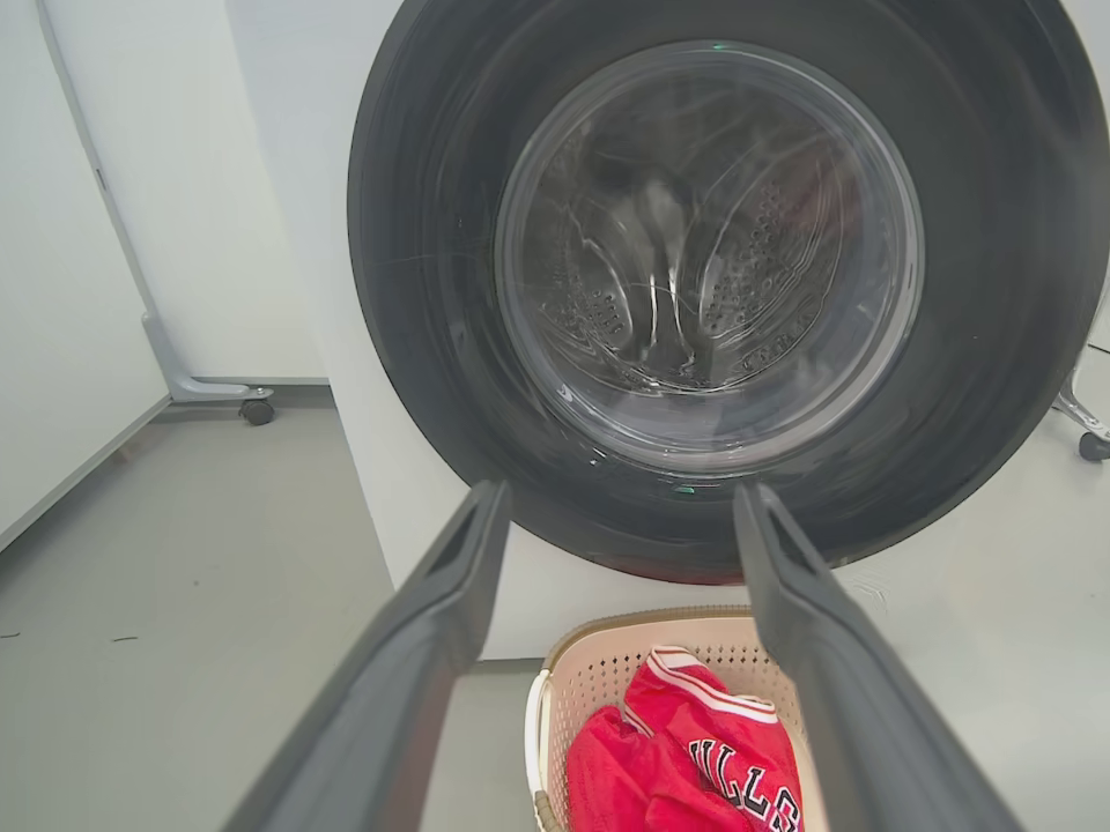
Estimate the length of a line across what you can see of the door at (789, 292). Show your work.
Actual size: about 47.3 cm
Edges: (357, 292), (1101, 292)
Apparent size = 1101 - 357 = 744 px
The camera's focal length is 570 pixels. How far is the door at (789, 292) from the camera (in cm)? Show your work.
Depth = focal length * actual size / apparent size = 570 * 47.3 / 744 = 36.2 cm
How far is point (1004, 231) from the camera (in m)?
0.332
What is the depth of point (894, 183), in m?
0.359
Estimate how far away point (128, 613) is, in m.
0.714
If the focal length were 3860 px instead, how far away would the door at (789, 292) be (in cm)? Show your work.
Depth = focal length * actual size / apparent size = 3860 * 47.3 / 744 = 245.4 cm
